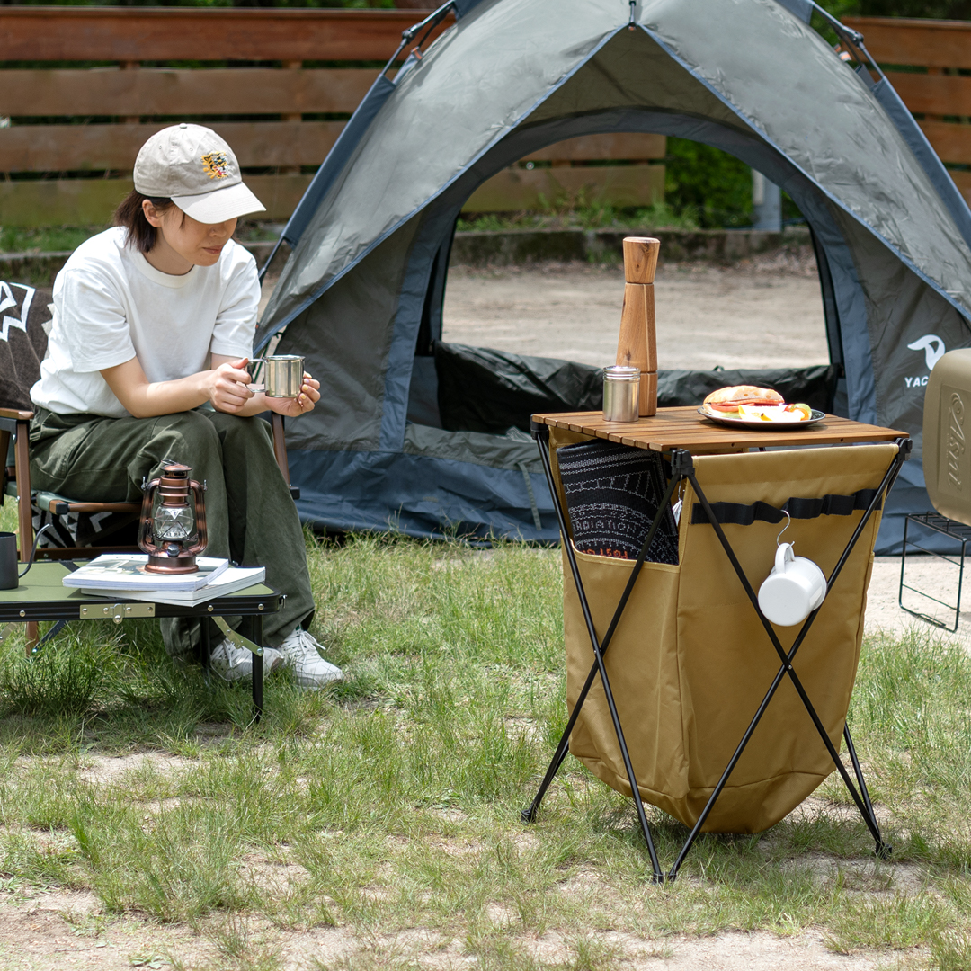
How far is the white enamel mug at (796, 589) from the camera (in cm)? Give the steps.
Endpoints: (806, 558), (776, 624)
Physical size ≈ 11.4 cm
Size in pixels = √((806 - 776)² + (624 - 558)²) = 72 px
Focal length ≈ 2540 px
Depth = focal length × physical size / size in pixels = 2540 × 11.4 / 72 = 402.2 cm
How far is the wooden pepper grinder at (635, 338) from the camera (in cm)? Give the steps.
Endpoints: (642, 237), (639, 415)
Physical size ≈ 31.9 cm
Size in pixels = √((642 - 639)² + (415 - 237)²) = 178 px
Depth = focal length × physical size / size in pixels = 2540 × 31.9 / 178 = 455.2 cm
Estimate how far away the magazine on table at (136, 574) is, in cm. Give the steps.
Endpoints: (76, 569), (219, 575)
Physical size ≈ 29.7 cm
Size in pixels = √((219 - 76)² + (575 - 569)²) = 143 px
Depth = focal length × physical size / size in pixels = 2540 × 29.7 / 143 = 527.5 cm
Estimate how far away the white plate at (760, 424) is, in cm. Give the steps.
Endpoints: (697, 411), (826, 416)
Physical size ≈ 22.2 cm
Size in pixels = √((826 - 697)² + (416 - 411)²) = 129 px
Depth = focal length × physical size / size in pixels = 2540 × 22.2 / 129 = 437.1 cm
